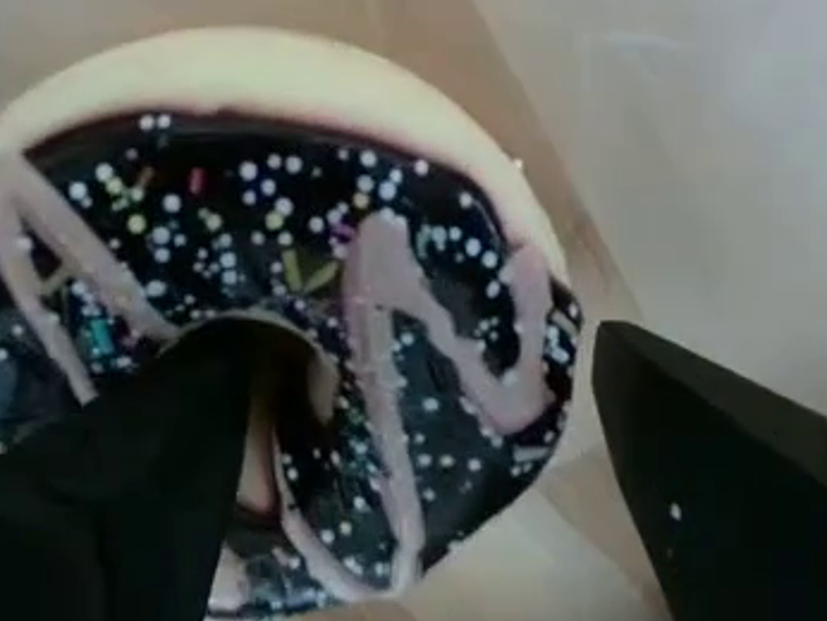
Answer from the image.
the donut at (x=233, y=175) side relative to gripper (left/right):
Left.
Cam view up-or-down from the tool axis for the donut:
Up.
